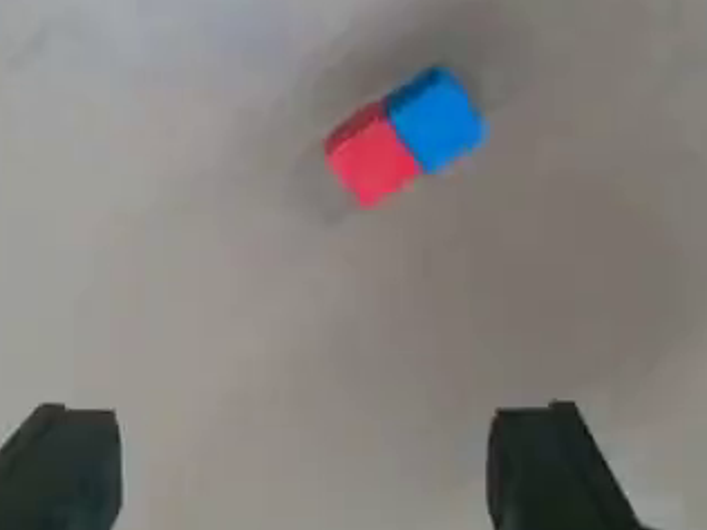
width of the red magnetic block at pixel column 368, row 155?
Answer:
Approximately 3.6 centimeters.
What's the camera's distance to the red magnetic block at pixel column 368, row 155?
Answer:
About 41.6 centimeters from the camera.
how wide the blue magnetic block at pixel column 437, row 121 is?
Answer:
It measures about 3.7 centimeters.
